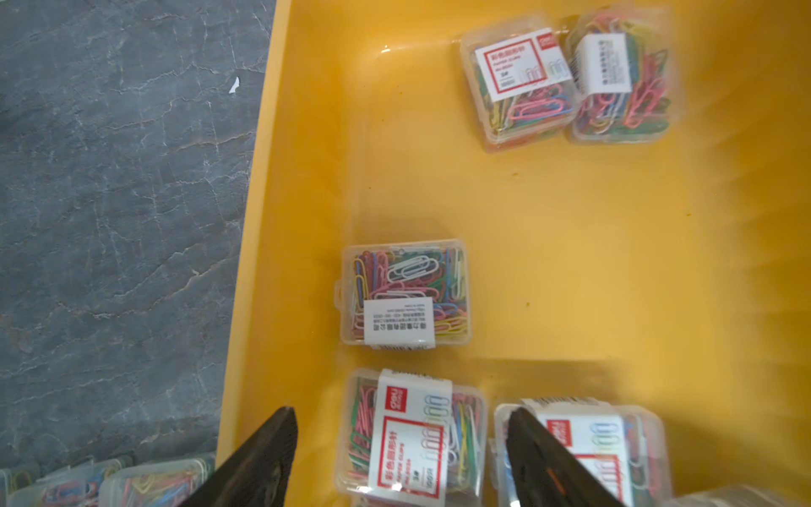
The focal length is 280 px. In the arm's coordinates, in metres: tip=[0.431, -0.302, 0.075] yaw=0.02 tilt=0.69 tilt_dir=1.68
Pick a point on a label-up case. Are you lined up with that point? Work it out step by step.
Label-up case: at (413, 438)
Going straight down, the gripper lands at: (409, 388)
Offset right in the picture ≈ 0.002 m
Offset up in the picture ≈ -0.020 m
Picture right, in the arm's axes = (cos(yaw), sin(yaw)) = (cos(0.02), sin(0.02)) = (1.000, 0.020)
Picture up, in the arm's axes = (-sin(yaw), cos(yaw)) = (-0.020, 1.000)
Move = offset right × picture right + offset up × picture up = 0.002 × (1.000, 0.020) + (-0.020) × (-0.020, 1.000) = (0.002, -0.020) m
Target = tip + move = (0.431, -0.302) + (0.002, -0.020) = (0.433, -0.322) m
Distance to move = √(0.002² + (-0.020)²) = 0.02010 m
Lined up (within 0.02 m)? 0.02010 ≥ 0.02, so no
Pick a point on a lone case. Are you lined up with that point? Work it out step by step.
Lone case: at (406, 294)
Going straight down, the gripper lands at: (409, 388)
Offset right in the picture ≈ -0.001 m
Offset up in the picture ≈ 0.043 m
Picture right, in the arm's axes = (cos(yaw), sin(yaw)) = (cos(0.02), sin(0.02)) = (1.000, 0.020)
Picture up, in the arm's axes = (-sin(yaw), cos(yaw)) = (-0.020, 1.000)
Move = offset right × picture right + offset up × picture up = -0.001 × (1.000, 0.020) + 0.043 × (-0.020, 1.000) = (-0.002, 0.043) m
Target = tip + move = (0.431, -0.302) + (-0.002, 0.043) = (0.429, -0.259) m
Distance to move = √((-0.002)² + 0.043²) = 0.043 m
Lined up (within 0.02 m)? 0.043 ≥ 0.02, so no
